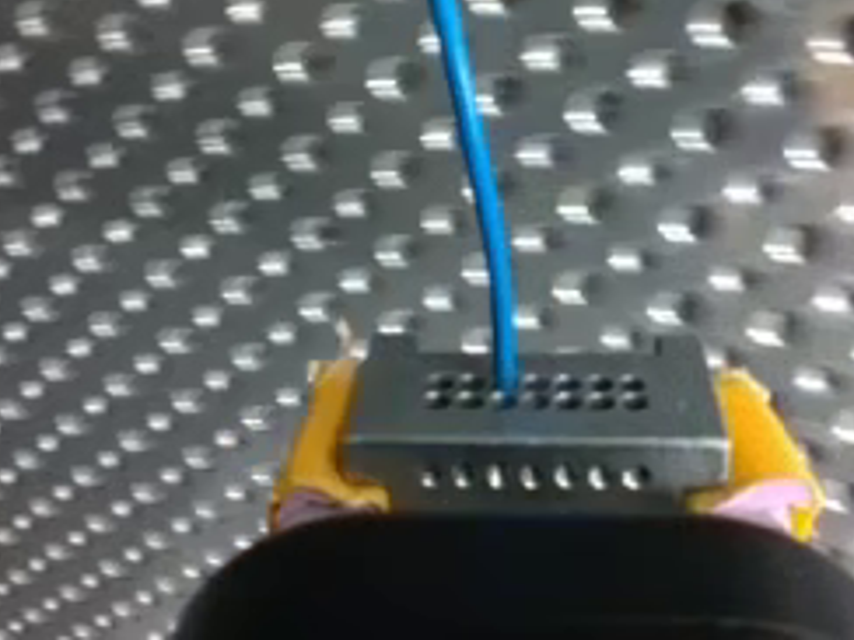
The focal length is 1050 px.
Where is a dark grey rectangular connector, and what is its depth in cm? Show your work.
Location: (607, 438)
Edge pixels: (351, 423), (722, 423)
Apparent size = 722 - 351 = 371 px
Real size ≈ 4.0 cm
Distance = focal length * real size / apparent size = 1050 * 4.0 / 371 = 11.3 cm
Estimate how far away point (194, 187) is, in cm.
23.3
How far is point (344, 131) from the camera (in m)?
0.213
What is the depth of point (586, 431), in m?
0.112
